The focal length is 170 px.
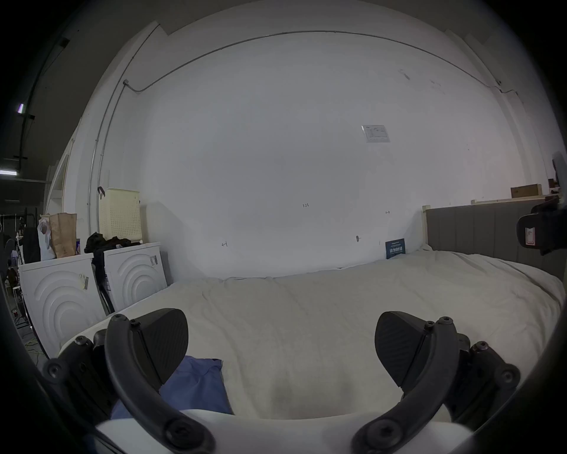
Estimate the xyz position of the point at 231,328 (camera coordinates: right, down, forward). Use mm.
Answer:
(-181, 351, 504)

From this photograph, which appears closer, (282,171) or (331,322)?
(331,322)

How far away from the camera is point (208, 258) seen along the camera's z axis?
124.9 cm

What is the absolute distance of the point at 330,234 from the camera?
3.760ft

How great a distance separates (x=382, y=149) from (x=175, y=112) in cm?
202.9

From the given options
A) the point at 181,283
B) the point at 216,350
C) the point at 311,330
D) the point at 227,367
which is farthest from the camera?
the point at 181,283

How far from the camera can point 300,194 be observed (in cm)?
116.4

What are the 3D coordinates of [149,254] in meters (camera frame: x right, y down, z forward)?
(-1.054, 0.205, 1.041)

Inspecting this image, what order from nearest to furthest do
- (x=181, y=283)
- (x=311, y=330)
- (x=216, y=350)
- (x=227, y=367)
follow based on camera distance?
(x=227, y=367)
(x=216, y=350)
(x=311, y=330)
(x=181, y=283)

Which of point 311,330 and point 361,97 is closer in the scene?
point 311,330

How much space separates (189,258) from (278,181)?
967 millimetres

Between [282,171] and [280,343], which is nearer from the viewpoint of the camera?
[280,343]

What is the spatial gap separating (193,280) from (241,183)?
2.688 ft

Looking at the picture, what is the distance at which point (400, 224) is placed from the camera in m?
1.087

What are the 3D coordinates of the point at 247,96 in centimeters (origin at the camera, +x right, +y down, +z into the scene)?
(-31.7, -116.1, 117.6)

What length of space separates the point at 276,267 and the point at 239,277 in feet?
0.884

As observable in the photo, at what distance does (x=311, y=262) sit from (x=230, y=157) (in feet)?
3.302

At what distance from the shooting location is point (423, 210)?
1.010 meters

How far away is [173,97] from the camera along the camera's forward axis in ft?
4.166

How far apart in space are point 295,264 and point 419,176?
1243 mm

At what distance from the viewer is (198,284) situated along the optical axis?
1024mm

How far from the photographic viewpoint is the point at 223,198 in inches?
48.27

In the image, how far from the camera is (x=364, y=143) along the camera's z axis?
110.1 centimetres
